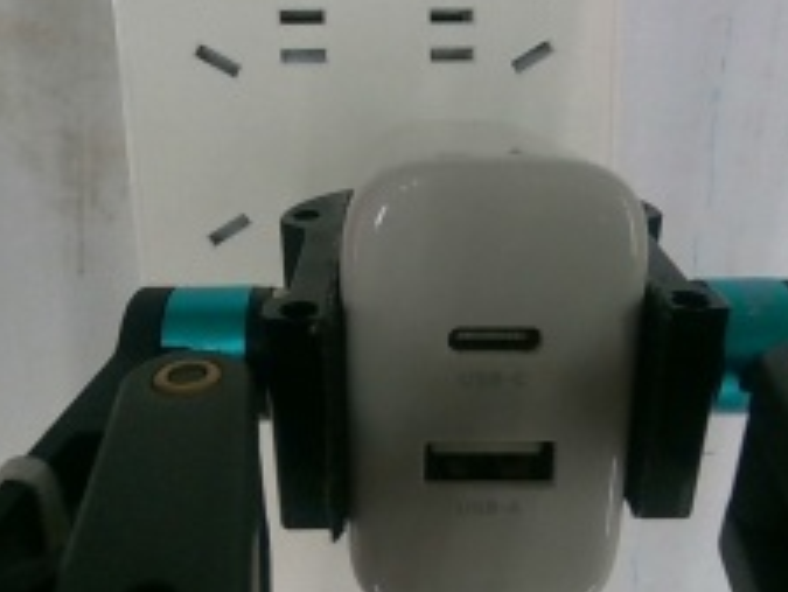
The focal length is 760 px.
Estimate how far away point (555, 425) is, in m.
0.09
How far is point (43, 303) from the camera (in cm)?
15.7
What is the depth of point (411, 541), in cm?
9.6
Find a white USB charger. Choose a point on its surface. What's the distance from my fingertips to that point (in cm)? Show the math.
Where the fingertips would meet: at (461, 355), depth ≈ 11.2 cm
White USB charger: at (492, 387), depth ≈ 9.1 cm
Forward = object depth − fingertip depth = 9.1 − 11.2 = -2.1 cm
Right of the fingertips ≈ 0.2 cm
Down from the fingertips ≈ 0.2 cm
Distance = √(forward² + right² + down²) = √((-2.1)² + 0.2² + 0.2²) = 2.1 cm
